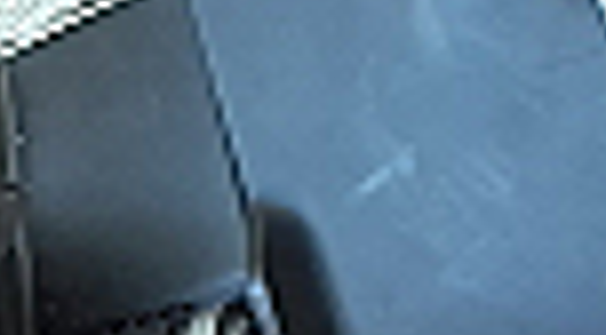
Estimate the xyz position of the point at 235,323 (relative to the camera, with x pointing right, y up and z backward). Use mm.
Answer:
(-34, -78, -356)

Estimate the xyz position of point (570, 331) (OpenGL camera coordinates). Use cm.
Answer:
(13.8, -8.5, -37.8)

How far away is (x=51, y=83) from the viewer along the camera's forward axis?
0.54 m

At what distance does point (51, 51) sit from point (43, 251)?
0.15 meters

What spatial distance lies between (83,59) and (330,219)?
0.798 feet

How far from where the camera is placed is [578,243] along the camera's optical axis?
0.39 m

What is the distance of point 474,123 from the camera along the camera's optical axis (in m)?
0.41

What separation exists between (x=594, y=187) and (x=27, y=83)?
0.40 meters

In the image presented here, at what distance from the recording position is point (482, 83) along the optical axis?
41.4 cm

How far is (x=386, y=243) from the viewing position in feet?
1.33

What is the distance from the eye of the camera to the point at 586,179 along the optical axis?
15.39 inches

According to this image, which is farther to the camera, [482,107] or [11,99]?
[11,99]

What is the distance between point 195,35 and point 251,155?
116 mm

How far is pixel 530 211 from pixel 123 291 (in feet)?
0.86

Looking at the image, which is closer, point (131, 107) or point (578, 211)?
point (578, 211)

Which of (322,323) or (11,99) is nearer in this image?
(322,323)

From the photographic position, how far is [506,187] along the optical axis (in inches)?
15.74

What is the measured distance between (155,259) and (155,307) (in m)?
0.03

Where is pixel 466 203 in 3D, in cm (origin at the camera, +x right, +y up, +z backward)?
(9.0, -2.0, -40.3)

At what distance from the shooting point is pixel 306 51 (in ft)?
1.46

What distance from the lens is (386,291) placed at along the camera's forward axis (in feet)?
1.31
